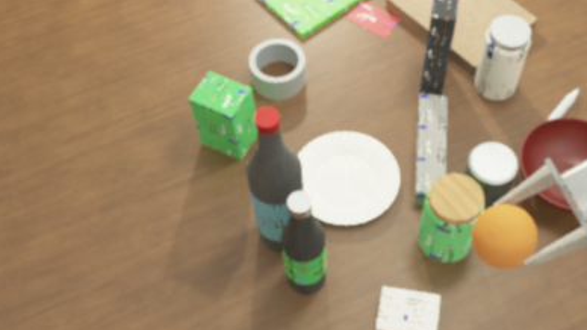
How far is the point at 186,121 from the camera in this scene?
1286 mm

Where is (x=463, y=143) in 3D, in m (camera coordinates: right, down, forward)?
(0.288, -0.037, 1.235)

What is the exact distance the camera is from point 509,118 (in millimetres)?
1256

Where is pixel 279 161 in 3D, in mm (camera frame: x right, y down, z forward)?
(-17, -4, 962)

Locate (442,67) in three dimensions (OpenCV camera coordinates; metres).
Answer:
(0.246, -0.160, 1.215)

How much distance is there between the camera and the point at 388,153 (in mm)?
1214

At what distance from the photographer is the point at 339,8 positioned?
139.2 centimetres

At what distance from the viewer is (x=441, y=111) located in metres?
1.223

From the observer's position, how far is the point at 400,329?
3.406 ft

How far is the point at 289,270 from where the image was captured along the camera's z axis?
1.049 meters

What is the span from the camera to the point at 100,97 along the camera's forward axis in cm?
132.3

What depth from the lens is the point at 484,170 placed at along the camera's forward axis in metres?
1.076
